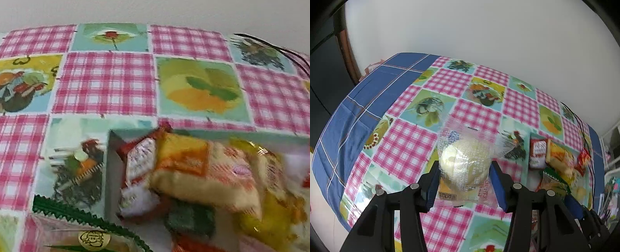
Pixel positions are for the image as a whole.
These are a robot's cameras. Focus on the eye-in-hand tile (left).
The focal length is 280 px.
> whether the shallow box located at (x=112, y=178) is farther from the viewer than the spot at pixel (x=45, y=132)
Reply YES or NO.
NO
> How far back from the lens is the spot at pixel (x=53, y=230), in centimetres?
About 10.3 cm.
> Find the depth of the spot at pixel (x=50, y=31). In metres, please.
It's roughly 0.425 m from the lens.
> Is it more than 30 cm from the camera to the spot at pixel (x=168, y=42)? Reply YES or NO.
YES
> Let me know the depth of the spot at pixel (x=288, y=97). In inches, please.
That's 14.6 in.
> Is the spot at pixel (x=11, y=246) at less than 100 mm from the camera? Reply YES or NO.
NO
